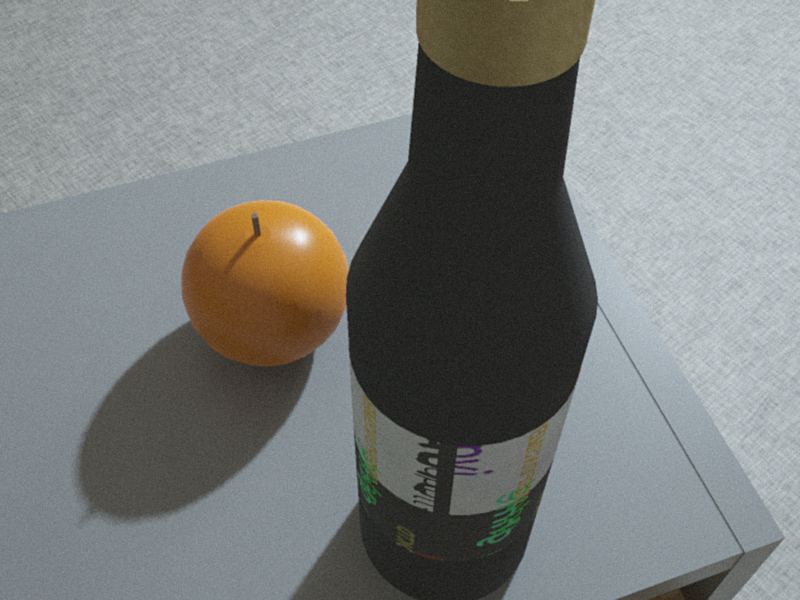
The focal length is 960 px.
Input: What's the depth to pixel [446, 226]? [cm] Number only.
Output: 19.0
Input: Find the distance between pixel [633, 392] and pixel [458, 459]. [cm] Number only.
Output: 15.6
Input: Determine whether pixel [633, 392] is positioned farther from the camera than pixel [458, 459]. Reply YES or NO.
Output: YES
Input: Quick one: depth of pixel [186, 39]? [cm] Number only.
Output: 122.8
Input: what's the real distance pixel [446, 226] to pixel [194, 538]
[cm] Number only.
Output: 19.4
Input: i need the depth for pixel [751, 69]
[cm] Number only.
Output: 120.3
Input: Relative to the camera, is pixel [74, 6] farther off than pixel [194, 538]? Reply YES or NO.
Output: YES
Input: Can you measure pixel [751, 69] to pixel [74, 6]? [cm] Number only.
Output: 87.3
